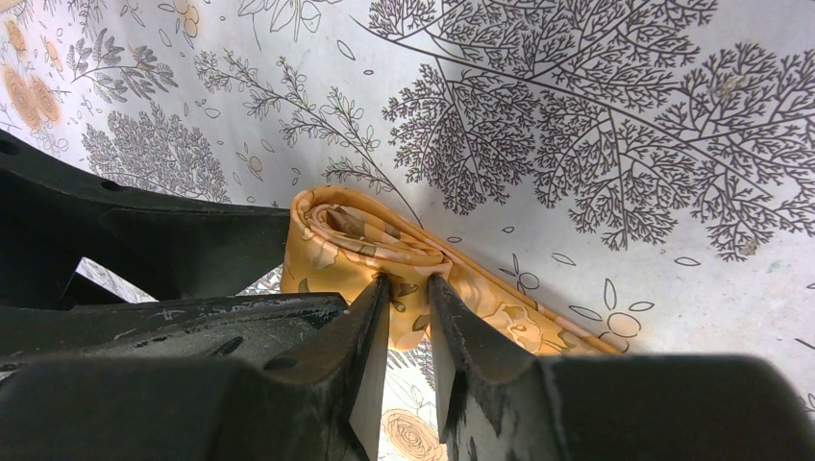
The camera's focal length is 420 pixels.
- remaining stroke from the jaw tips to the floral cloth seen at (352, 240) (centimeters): 1
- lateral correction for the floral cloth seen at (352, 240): left
